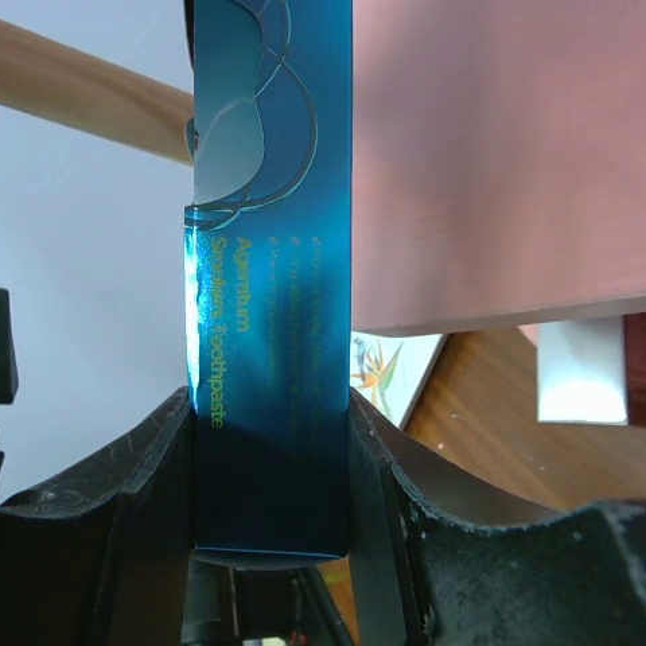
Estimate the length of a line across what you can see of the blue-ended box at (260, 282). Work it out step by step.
Physical span ≈ 3.8 cm
Edge pixels: (187, 282), (349, 283)
Apparent span = sqrt((349 - 187)^2 + (283 - 282)^2) = 162 px
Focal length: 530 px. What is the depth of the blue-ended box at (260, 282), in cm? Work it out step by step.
Depth = focal length * physical span / apparent span = 530 * 3.8 / 162 = 12.4 cm
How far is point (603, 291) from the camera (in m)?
0.116
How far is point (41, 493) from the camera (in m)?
0.076
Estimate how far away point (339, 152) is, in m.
0.124
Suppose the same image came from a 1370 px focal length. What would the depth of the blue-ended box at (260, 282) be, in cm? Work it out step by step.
Depth = focal length * physical span / apparent span = 1370 * 3.8 / 162 = 32.1 cm
